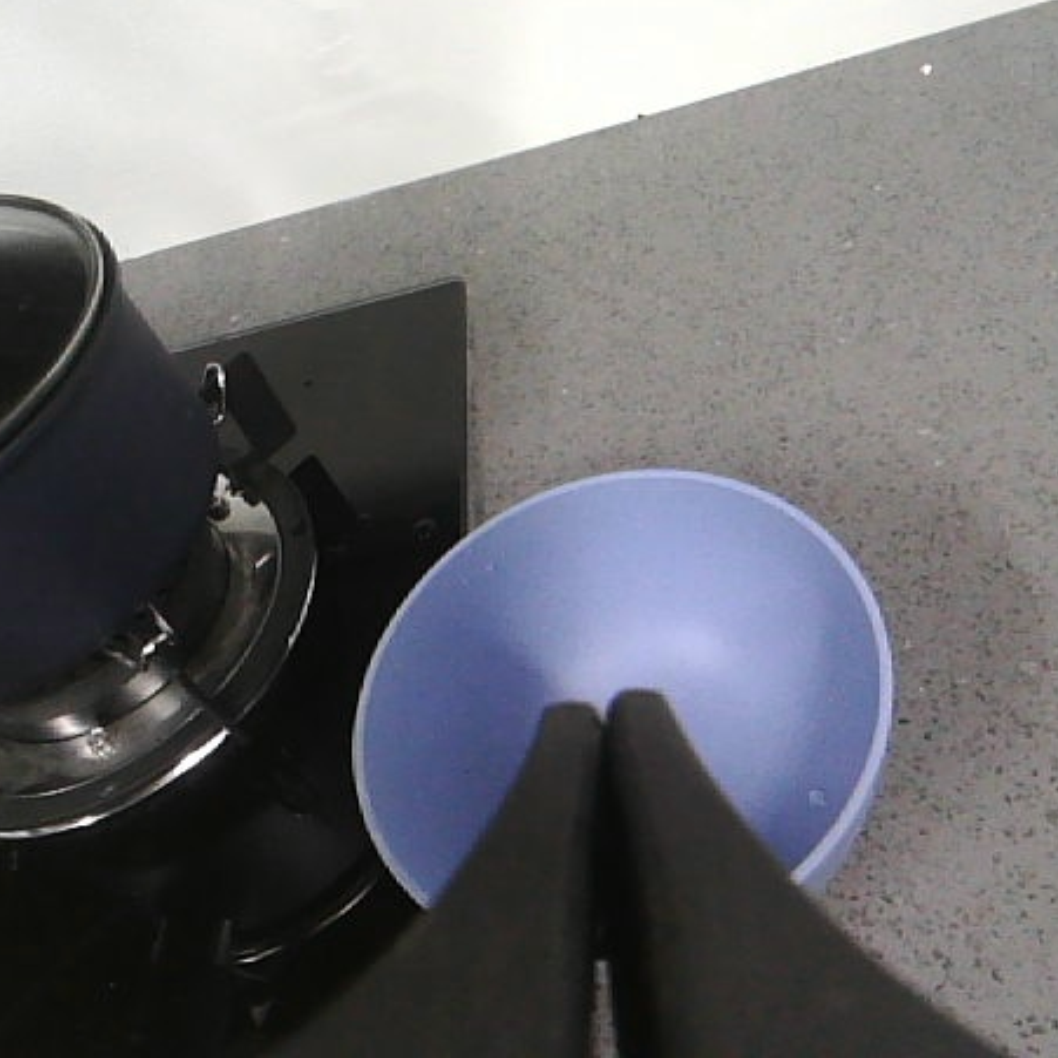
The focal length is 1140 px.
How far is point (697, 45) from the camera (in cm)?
60.9
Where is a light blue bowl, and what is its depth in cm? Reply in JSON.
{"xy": [690, 587], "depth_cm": 38.2}
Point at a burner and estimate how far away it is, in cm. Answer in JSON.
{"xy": [55, 763], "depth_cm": 41.9}
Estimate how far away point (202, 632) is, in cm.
43.6
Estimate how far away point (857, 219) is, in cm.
52.4
